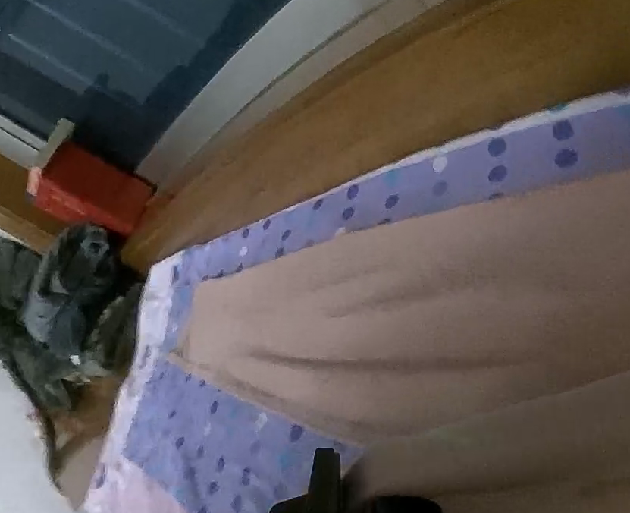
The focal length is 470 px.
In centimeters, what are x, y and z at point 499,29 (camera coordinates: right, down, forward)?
(9.1, -12.2, 20.9)

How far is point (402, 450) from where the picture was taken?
0.403 feet

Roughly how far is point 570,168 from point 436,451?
0.158m

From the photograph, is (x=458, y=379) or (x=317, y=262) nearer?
(x=458, y=379)

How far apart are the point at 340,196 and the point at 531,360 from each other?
0.725 feet

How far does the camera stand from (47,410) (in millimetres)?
960

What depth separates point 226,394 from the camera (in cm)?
36.4

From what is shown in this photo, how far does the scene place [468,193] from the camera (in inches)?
9.92

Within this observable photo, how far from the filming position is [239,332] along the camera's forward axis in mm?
395

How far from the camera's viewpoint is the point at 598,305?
6.21 inches

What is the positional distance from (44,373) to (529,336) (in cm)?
96.7

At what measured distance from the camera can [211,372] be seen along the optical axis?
40.5cm

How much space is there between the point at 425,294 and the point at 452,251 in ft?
0.087

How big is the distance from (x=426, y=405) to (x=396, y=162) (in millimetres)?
179

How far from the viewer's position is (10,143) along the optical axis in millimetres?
754

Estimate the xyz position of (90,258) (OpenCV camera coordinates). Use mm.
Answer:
(-381, -10, 732)

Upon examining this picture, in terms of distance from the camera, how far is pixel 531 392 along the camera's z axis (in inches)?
6.42

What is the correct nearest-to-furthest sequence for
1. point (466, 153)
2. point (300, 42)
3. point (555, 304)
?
point (555, 304)
point (466, 153)
point (300, 42)

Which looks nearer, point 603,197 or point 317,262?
point 603,197

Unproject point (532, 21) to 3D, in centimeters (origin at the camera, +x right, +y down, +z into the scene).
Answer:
(10.4, -12.3, 19.5)

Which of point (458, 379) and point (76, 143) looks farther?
point (76, 143)

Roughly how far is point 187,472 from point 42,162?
0.579m

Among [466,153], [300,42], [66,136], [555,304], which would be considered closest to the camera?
[555,304]
